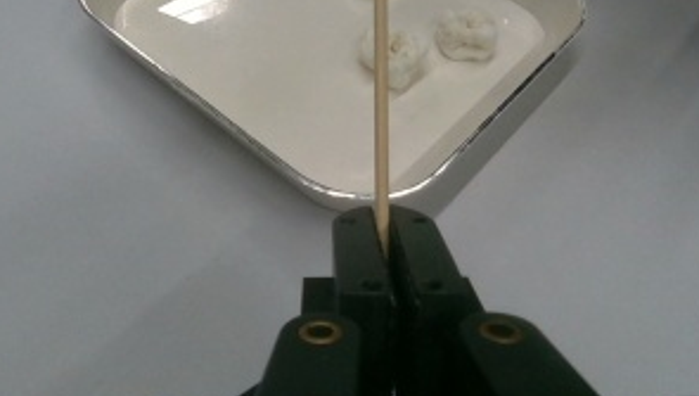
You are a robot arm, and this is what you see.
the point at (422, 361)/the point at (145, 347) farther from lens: point at (145, 347)
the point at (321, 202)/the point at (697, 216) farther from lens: point at (697, 216)
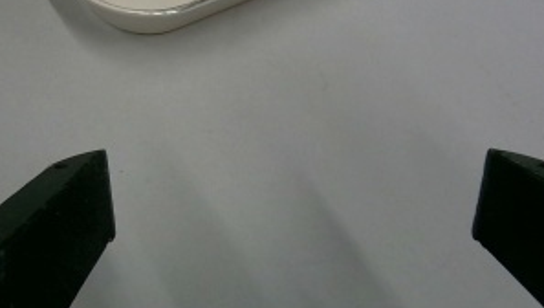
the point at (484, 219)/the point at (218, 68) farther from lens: point at (218, 68)
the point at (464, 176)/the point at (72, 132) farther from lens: point at (464, 176)
